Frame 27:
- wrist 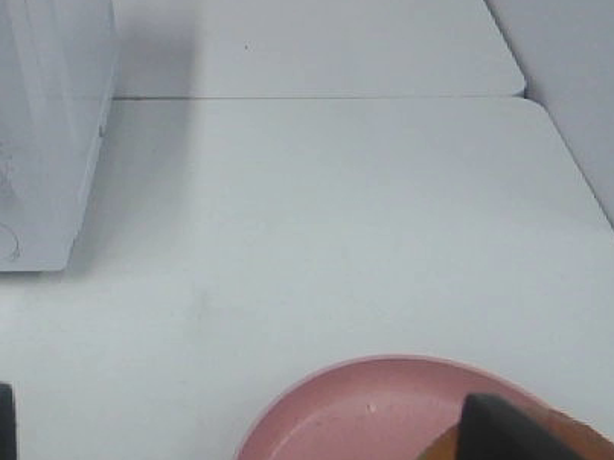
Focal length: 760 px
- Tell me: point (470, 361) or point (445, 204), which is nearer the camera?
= point (470, 361)
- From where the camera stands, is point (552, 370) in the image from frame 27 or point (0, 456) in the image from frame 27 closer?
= point (0, 456) in the image from frame 27
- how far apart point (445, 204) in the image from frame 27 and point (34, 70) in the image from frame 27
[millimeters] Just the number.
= 324
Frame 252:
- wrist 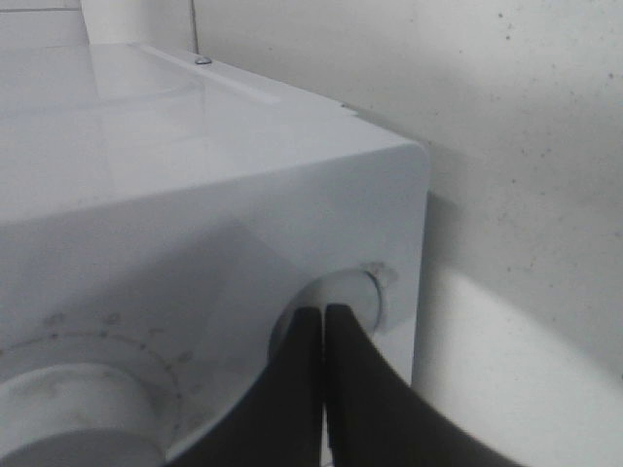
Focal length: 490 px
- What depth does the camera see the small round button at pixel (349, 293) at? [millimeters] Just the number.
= 116
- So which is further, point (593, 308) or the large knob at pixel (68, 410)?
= point (593, 308)
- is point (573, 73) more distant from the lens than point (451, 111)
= No
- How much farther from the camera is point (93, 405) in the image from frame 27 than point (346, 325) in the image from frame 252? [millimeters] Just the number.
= 340
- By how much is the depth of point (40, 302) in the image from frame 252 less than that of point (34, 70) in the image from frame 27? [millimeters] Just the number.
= 340
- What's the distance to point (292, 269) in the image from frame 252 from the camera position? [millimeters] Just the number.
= 106
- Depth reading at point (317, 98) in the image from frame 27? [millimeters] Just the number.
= 708
